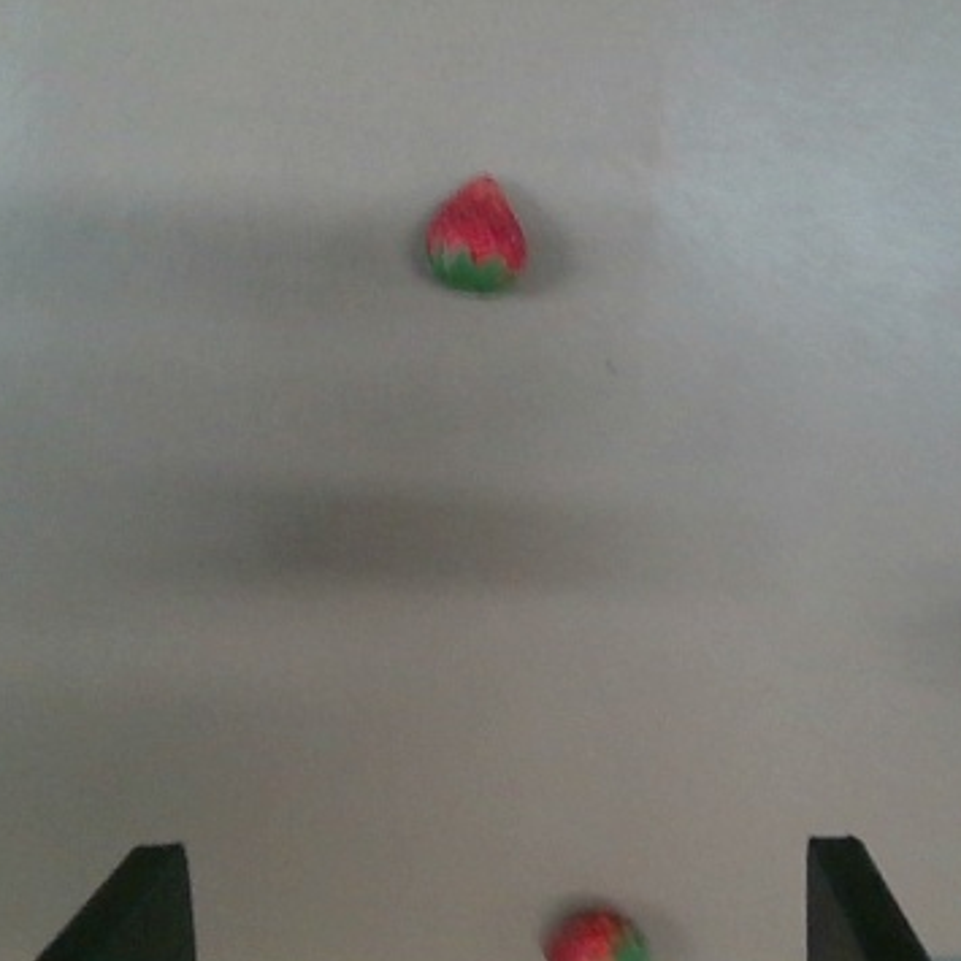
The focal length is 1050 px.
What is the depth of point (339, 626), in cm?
37.0
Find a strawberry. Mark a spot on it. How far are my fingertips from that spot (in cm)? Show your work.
Where the fingertips would meet: at (501, 856), depth: about 16.4 cm
Strawberry: at (475, 242), depth: about 31.6 cm
Ahead = object depth - fingertip depth = 31.6 - 16.4 = 15.2 cm
Right of the fingertips: about -1.8 cm
Down from the fingertips: about -13.0 cm
Distance = sqrt(ahead^2 + right^2 + down^2) = sqrt(15.2^2 + (-1.8)^2 + (-13.0)^2) = 20.1 cm
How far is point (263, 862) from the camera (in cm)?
39.1
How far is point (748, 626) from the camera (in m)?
0.36
